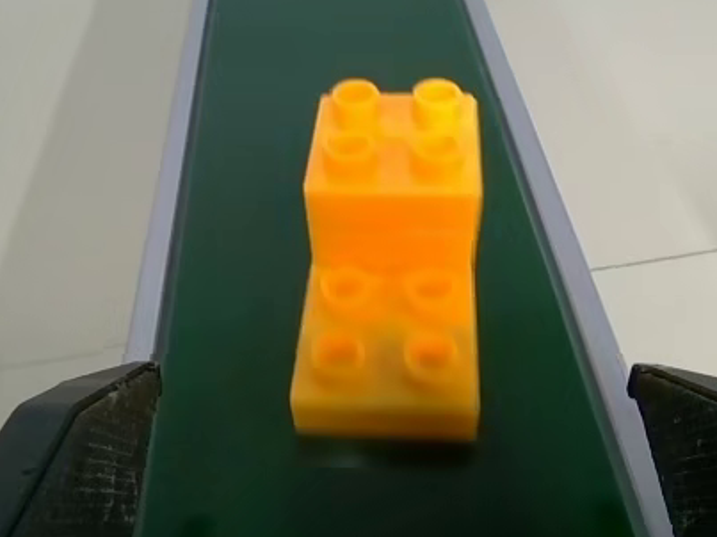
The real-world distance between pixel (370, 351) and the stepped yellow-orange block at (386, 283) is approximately 1.3cm.
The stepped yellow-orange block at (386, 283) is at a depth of 11.6cm.
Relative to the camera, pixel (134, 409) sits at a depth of 9.3cm.
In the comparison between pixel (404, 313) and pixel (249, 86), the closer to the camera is pixel (404, 313).
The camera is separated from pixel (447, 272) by 11.6cm.
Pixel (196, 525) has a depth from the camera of 10.2cm.
